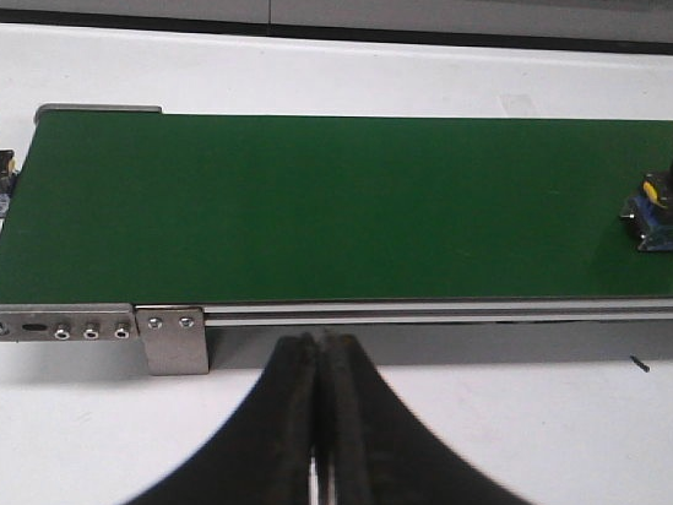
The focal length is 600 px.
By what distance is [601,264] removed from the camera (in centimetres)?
34.8

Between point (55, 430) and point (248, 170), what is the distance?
0.181 metres

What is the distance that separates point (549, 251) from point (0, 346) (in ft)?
1.068

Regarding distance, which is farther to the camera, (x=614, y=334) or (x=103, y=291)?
(x=614, y=334)

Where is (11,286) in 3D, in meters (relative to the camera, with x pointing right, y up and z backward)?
(-0.163, -0.017, -0.299)

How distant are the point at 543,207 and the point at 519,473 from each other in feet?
0.507

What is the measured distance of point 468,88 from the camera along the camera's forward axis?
56.0cm

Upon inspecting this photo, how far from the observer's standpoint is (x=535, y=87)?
57.2 centimetres

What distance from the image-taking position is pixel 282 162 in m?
0.375

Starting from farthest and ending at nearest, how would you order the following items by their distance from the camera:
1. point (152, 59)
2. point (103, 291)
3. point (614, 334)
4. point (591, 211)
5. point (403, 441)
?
1. point (152, 59)
2. point (614, 334)
3. point (591, 211)
4. point (103, 291)
5. point (403, 441)

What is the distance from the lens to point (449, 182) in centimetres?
37.8

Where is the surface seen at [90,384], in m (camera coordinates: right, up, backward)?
(-0.142, -0.076, -0.345)

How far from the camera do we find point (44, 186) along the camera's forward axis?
343mm

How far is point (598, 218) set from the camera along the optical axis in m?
0.371

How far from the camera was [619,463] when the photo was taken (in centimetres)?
35.1

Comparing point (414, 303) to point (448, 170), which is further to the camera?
point (448, 170)

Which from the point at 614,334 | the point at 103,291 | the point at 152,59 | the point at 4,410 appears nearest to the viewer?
the point at 103,291

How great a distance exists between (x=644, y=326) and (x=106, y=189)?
35.6 centimetres

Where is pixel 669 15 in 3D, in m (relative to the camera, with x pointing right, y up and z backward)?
(0.325, 0.231, -0.596)

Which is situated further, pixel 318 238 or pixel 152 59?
pixel 152 59

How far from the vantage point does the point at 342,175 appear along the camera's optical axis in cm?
37.2

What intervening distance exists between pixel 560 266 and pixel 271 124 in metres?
0.200

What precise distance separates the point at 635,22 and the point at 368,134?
1.218 ft
